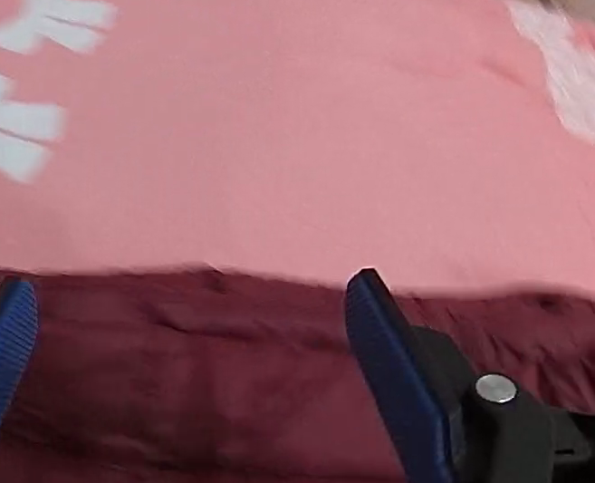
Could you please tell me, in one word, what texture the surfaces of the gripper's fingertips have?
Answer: Ribbed
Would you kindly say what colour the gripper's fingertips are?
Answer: Dark blue
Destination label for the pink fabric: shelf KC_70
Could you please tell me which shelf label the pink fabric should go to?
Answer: The pink fabric should go to shelf KC_70.
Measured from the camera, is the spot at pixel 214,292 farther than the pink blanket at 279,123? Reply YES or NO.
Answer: NO.
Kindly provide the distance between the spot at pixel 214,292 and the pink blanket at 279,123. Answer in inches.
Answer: 7.0
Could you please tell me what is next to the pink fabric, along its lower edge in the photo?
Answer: Wrinkled maroon fabric
